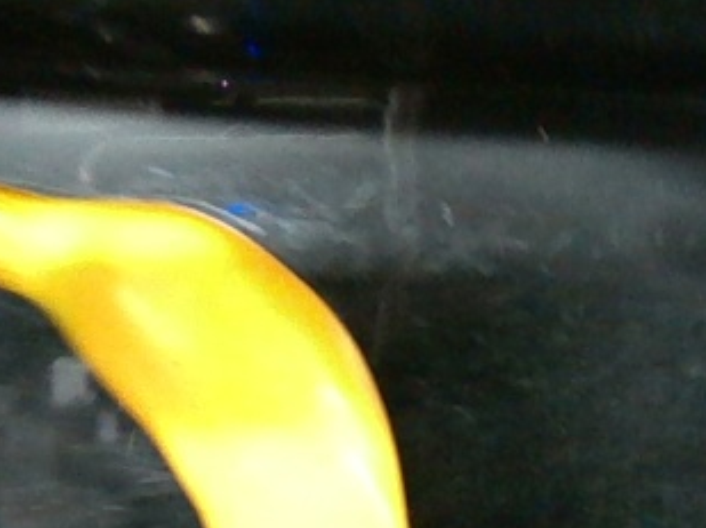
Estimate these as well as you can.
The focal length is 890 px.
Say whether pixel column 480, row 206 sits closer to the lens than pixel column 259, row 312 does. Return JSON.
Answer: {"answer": false}
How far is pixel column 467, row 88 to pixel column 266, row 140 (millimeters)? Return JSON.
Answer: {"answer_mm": 41}
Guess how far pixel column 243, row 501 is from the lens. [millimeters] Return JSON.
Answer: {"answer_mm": 151}
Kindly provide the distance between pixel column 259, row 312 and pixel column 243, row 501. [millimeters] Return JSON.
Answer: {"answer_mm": 33}
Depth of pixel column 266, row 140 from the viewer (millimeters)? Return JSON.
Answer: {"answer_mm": 175}
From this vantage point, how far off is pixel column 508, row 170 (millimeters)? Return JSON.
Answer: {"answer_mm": 181}
